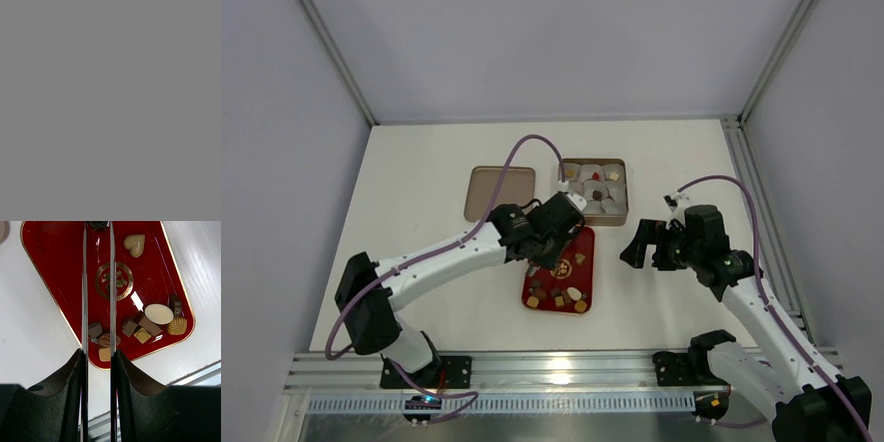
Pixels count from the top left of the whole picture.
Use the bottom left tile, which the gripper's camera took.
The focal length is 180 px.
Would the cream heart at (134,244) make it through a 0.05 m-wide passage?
Yes
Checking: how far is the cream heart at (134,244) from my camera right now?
9.0 in.
